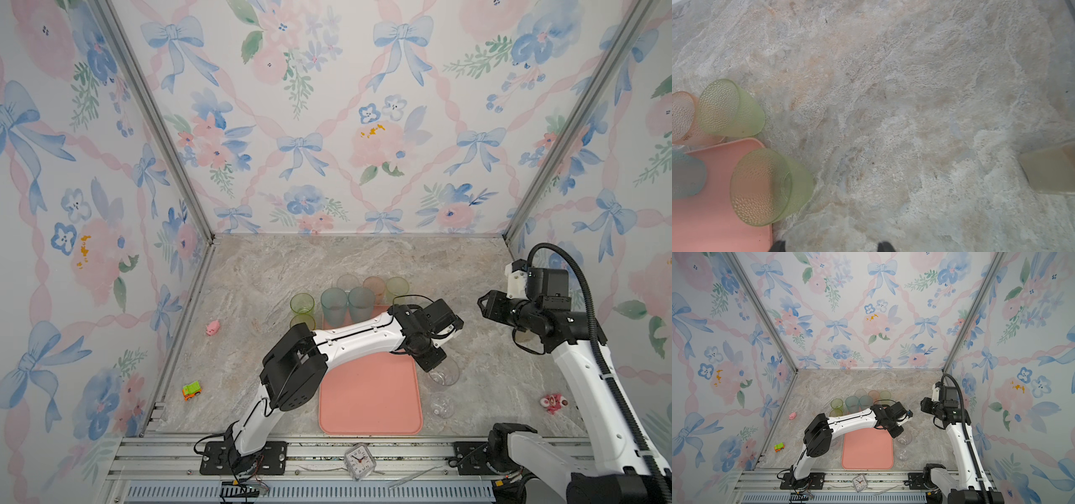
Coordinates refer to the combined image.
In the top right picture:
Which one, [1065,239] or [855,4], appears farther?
[855,4]

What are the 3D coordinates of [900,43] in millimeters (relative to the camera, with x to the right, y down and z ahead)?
(36, -115, 351)

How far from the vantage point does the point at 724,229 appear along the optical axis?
315mm

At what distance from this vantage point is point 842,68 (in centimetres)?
35.4

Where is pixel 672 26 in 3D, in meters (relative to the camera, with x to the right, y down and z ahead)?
(-0.440, -0.206, 0.426)

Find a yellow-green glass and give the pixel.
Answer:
(771, 185)

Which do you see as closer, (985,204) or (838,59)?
(985,204)

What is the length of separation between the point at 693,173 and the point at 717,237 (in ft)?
0.332

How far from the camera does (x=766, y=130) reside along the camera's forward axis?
0.348 metres

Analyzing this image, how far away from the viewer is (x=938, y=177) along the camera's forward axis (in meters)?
0.304

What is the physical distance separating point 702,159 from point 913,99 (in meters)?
0.357

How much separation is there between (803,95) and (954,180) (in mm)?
241

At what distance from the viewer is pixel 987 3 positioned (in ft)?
1.139

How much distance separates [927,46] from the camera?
1.129 feet

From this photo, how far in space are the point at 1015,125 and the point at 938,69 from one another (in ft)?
0.368

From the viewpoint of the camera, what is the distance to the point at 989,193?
295mm

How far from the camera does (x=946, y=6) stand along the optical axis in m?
0.354

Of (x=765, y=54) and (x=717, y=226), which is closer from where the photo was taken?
(x=717, y=226)
